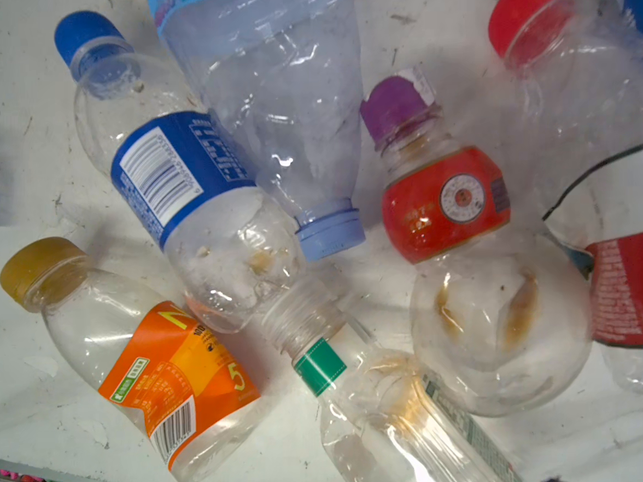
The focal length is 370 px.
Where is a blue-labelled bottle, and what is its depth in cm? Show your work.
Position in the image: (153, 141)
Edges: (72, 13), (268, 302)
Span in the image = √((268 - 72)² + (302 - 13)²) = 349 px
Actual span ≈ 15.8 cm
Depth = focal length · actual span / span in the image = 370 · 15.8 / 349 = 16.8 cm
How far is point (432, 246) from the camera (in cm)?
15.2
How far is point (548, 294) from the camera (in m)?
0.14
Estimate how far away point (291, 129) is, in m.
0.16
